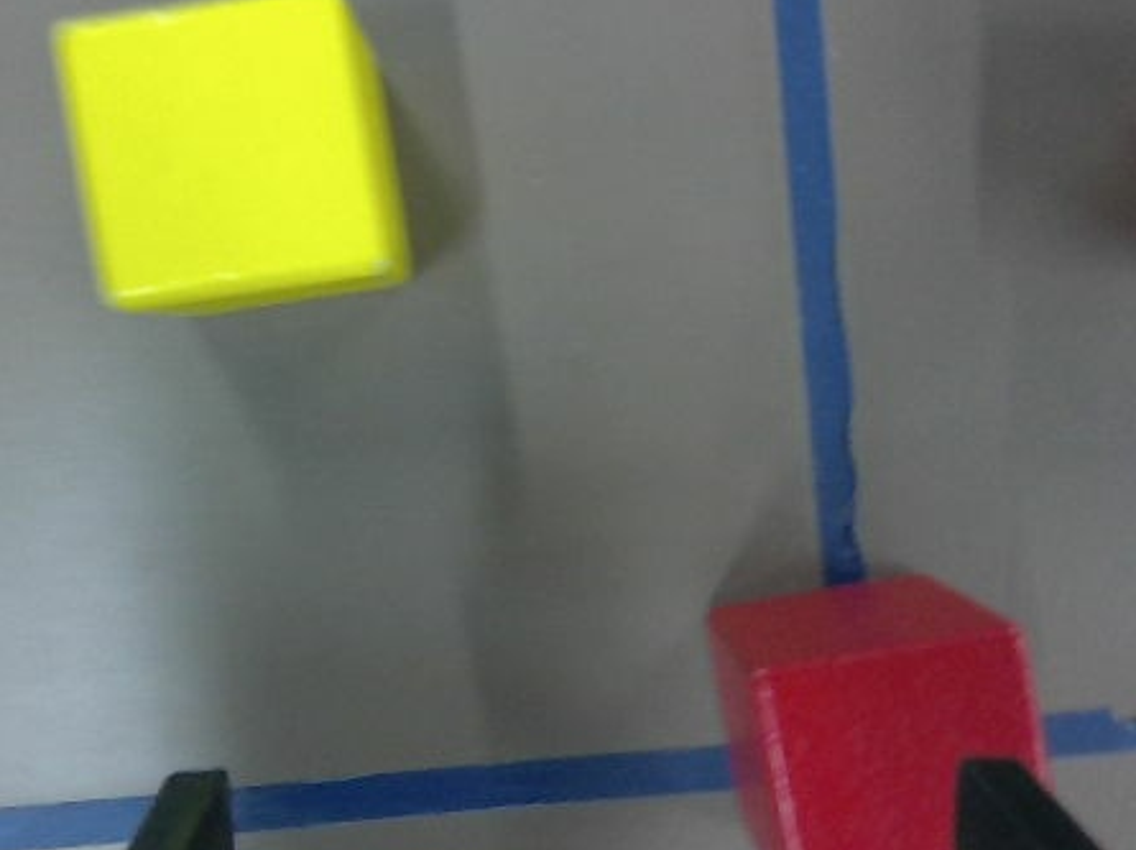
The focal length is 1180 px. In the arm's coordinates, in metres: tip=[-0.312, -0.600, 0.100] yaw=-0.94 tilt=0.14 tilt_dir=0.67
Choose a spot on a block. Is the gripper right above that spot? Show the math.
Block: pixel (861, 687)
Going straight down, the gripper lands at: (556, 646)
Gap right in the picture ≈ 0.051 m
Gap up in the picture ≈ 0.001 m
Picture right, in the arm's axes = (cos(yaw), sin(yaw)) = (cos(-0.94), sin(-0.94)) = (0.590, -0.808)
Picture up, in the arm's axes = (-sin(yaw), cos(yaw)) = (0.808, 0.590)
Move = gap right · picture right + gap up · picture up = 0.051 · (0.590, -0.808) + 0.001 · (0.808, 0.590) = (0.031, -0.041) m
Target = tip + move = (-0.312, -0.600) + (0.031, -0.041) = (-0.281, -0.641) m
Length of the move = √(0.031² + (-0.041)²) = 0.051 m
Lined up (within 0.02 m)? 0.051 ≥ 0.02, so no
